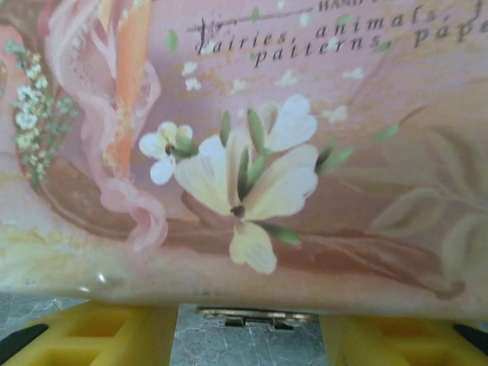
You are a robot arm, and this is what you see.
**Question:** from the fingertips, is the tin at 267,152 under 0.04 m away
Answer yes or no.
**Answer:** No

